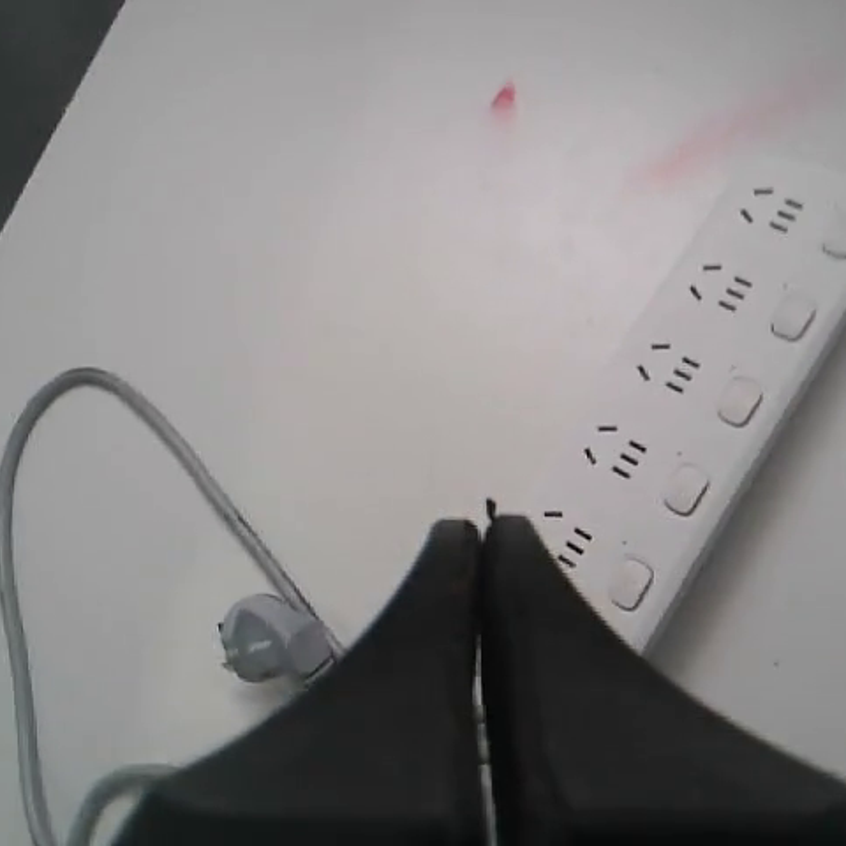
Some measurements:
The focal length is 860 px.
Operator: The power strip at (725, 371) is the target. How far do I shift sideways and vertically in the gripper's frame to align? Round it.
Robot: Move 4 in to the right and 2 in down.
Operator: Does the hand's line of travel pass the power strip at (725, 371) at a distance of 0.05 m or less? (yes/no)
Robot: No
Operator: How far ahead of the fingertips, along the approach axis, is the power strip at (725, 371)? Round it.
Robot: I'd say 9 in.
